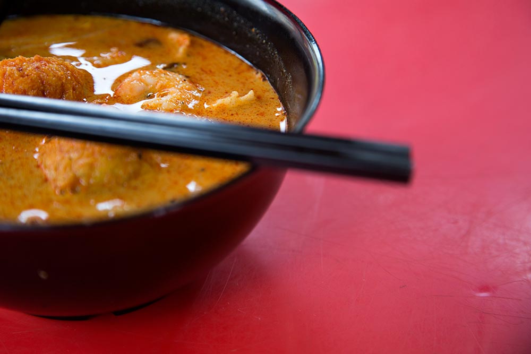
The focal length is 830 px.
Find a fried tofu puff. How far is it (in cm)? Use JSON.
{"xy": [87, 164], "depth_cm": 31.2}
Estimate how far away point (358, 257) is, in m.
0.36
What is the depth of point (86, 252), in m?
0.27
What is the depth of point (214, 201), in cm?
27.1
